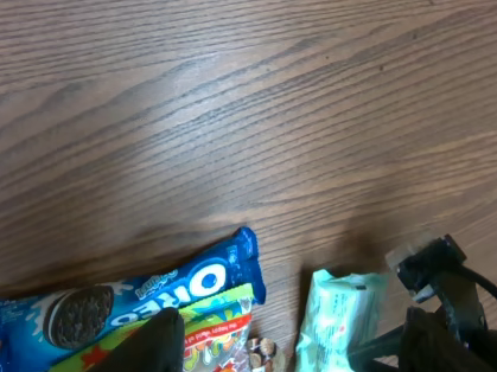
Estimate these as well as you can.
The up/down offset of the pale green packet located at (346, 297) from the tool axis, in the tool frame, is 14.9cm down.
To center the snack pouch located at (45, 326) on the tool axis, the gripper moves 15.8cm left and 11.7cm down.
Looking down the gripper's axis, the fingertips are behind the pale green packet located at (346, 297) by 18.1cm.
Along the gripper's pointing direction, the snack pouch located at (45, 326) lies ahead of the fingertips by 11.6cm.
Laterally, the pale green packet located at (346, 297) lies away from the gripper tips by 5.1cm right.
